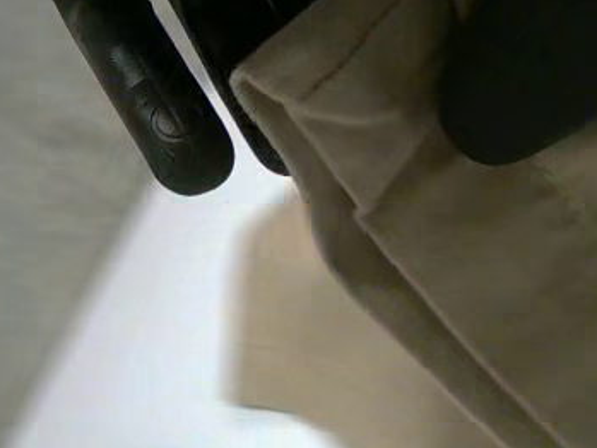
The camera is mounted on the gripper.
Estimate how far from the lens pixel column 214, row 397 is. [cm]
43.9

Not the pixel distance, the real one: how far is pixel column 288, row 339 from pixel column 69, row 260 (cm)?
39.7

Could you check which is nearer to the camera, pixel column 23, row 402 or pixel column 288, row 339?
pixel column 288, row 339

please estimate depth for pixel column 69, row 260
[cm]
72.8

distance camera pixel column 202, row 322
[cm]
50.3

